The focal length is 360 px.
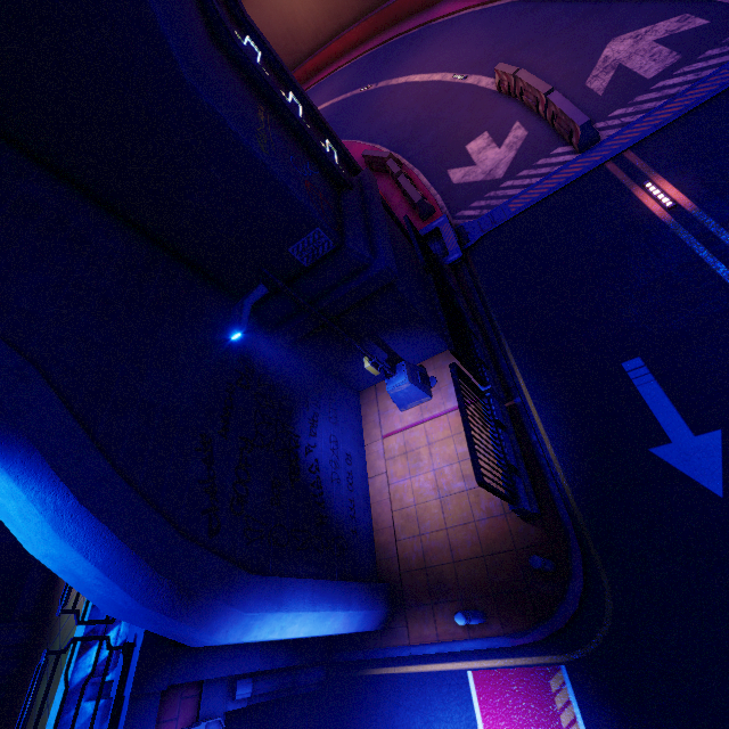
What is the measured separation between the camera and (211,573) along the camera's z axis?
5.38 metres

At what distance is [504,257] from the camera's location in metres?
11.3

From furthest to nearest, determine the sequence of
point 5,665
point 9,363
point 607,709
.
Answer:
point 5,665 > point 607,709 > point 9,363

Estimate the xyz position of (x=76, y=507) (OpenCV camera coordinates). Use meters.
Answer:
(-3.51, 1.74, 4.45)

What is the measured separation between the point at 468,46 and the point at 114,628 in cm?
2674

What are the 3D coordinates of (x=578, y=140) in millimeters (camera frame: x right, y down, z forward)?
(6523, -6836, 11133)

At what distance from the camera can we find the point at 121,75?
5457 mm

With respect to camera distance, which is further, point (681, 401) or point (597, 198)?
point (597, 198)

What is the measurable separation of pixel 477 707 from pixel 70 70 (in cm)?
1264

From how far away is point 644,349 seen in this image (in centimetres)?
789

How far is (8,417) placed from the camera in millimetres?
4258

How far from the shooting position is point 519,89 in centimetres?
1400

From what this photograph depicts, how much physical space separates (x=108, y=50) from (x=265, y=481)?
7.37 metres

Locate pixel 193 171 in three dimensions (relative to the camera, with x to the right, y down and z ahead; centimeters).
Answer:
(-311, -350, 661)

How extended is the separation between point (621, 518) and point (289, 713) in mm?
8381

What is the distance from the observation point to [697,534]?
615cm

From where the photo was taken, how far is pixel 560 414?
27.2ft

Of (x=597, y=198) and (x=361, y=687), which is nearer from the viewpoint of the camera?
(x=361, y=687)

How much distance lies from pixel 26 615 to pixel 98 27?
42.2 feet

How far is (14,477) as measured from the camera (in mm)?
4281

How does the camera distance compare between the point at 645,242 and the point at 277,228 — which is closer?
the point at 277,228

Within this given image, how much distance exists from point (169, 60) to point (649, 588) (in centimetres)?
1137

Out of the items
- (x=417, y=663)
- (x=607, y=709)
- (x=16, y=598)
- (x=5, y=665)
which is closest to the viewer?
(x=607, y=709)
